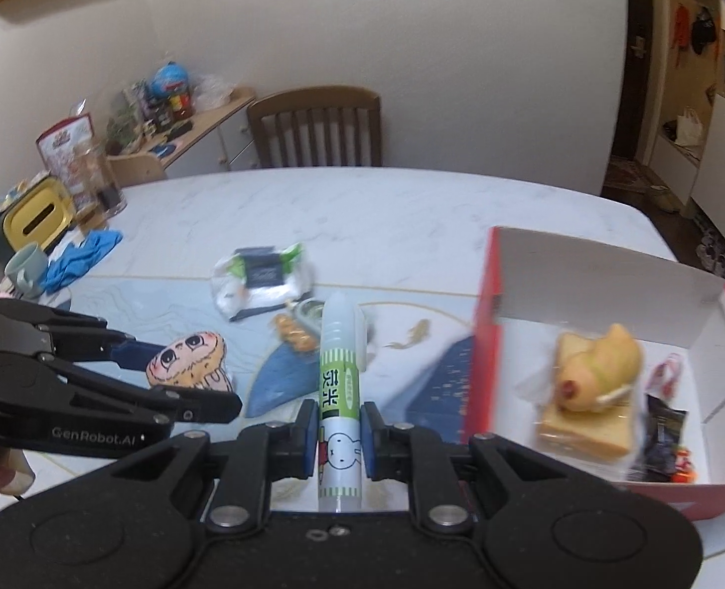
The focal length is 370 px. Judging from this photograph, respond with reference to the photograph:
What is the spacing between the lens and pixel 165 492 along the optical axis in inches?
2.16

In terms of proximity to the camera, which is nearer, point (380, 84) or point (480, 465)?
point (480, 465)

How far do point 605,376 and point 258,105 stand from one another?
122.0 cm

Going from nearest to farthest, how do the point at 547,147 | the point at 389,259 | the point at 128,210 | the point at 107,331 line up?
the point at 107,331 → the point at 389,259 → the point at 128,210 → the point at 547,147

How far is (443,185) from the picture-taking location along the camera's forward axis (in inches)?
22.48

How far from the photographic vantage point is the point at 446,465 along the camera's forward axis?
0.247ft

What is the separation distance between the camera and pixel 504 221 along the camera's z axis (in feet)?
1.607

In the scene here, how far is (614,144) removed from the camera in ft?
7.668

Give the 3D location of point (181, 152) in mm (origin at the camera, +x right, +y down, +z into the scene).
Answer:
(-438, -360, 790)

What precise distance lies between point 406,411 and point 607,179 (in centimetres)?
271.1

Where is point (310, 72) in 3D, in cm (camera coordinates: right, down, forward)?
(-16.0, -74.8, 107.4)

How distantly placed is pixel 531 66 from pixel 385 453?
1274 mm

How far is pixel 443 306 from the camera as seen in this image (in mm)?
384

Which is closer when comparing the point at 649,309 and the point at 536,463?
the point at 536,463

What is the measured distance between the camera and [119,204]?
2.115ft

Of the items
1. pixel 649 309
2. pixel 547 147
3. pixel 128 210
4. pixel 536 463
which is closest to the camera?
pixel 536 463

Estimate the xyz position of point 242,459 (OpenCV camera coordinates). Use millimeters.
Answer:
(-27, 37, 75)

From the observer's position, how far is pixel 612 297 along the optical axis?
0.997 feet

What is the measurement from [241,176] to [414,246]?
15.63 inches

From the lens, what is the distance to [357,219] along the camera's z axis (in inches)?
20.27

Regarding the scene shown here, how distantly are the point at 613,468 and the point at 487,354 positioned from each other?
0.167 metres

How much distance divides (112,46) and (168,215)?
80.6 cm

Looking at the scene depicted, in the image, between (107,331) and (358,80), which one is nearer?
(107,331)
